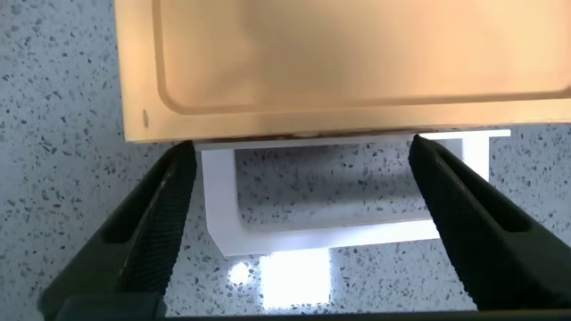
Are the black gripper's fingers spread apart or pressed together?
Spread apart (open)

Checking: how far is the surface at (563, 102) from my camera right now (cm)?
roughly 11.1 centimeters

Am I right that the surface at (133, 128) is closer to the camera than the surface at (125, 187), or not? Return a boolean.
true

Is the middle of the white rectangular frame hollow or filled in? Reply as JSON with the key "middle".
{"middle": "hollow"}

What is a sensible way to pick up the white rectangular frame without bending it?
Grip a side gently

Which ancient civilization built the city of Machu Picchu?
Machu Picchu was built by the Inca.

Please report the distance between the lens and the surface at (202, 241). [cm]
roughly 18.0 centimeters

What depth does the camera see the spot located at (311, 234) at (cm)?
roughly 14.2 centimeters

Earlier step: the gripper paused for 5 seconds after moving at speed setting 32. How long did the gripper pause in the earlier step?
The gripper paused for 5 seconds.

